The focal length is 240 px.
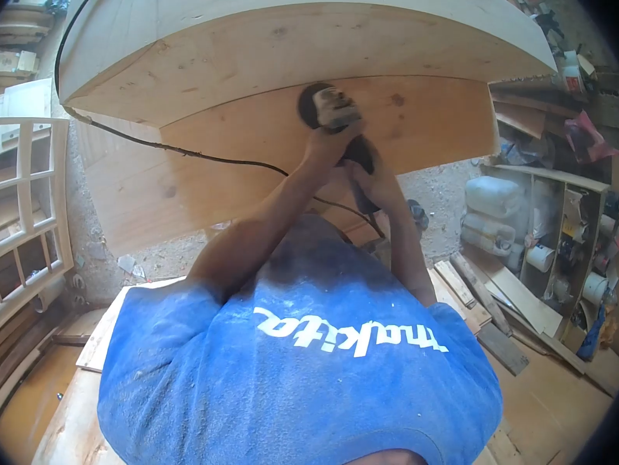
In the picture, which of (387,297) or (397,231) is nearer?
(387,297)

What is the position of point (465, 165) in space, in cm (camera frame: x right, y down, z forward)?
(122.9, -51.4, 151.0)

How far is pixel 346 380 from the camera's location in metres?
0.173

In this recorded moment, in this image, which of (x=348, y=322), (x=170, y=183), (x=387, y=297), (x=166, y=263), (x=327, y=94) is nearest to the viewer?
(x=348, y=322)

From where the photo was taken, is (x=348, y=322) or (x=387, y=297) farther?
(x=387, y=297)

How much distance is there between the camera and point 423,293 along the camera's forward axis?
38.8cm

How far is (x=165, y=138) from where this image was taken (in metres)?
0.413

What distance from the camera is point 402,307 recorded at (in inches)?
11.97

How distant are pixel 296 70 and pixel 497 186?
1612 millimetres

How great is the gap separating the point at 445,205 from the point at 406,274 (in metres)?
1.503

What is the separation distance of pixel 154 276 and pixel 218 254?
1357 millimetres

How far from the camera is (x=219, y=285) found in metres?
0.339

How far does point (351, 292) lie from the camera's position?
0.986 ft

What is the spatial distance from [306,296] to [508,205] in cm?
163.3

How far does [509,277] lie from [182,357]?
2.141 m

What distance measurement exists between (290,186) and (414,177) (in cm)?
137.3

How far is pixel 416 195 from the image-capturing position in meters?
1.505

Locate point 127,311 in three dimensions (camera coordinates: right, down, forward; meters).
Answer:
(-0.231, 0.103, 0.226)

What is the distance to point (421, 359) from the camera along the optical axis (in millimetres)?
202

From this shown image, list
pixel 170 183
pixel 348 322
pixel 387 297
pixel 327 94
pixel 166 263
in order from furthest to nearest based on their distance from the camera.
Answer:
pixel 166 263
pixel 170 183
pixel 327 94
pixel 387 297
pixel 348 322

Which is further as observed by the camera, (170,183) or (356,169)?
(170,183)

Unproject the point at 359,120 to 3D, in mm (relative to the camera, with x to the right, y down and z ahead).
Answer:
(92, -199, 387)

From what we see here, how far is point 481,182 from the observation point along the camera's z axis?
1354 mm
